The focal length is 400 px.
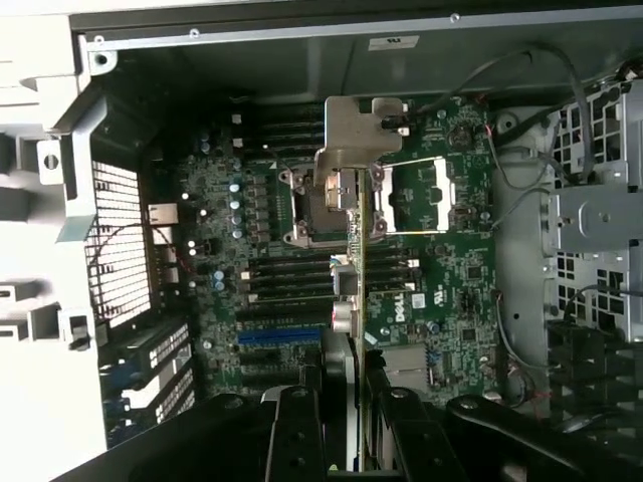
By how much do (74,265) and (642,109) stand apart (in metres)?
0.39

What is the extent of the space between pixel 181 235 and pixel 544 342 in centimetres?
36.2

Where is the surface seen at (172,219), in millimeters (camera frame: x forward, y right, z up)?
(329, -124, 22)

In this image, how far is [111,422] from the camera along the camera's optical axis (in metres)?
0.25

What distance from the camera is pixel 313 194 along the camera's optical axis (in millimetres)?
357

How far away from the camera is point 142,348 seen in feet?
0.85

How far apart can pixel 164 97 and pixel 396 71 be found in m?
0.18

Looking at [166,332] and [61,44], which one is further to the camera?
[166,332]

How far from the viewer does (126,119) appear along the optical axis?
0.837ft

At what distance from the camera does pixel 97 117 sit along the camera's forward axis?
22.1 centimetres

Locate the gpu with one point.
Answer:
(354,151)

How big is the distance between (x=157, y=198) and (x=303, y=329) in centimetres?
17.6

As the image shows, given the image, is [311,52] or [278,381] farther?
[278,381]

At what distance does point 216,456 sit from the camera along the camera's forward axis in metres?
0.09

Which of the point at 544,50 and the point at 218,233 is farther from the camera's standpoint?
the point at 218,233

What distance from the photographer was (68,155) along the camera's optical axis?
8.78 inches

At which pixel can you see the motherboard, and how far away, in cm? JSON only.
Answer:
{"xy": [442, 302], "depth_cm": 36.8}

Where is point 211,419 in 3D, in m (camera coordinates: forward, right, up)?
(0.092, -0.025, -0.040)

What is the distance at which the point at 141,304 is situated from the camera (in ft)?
1.02
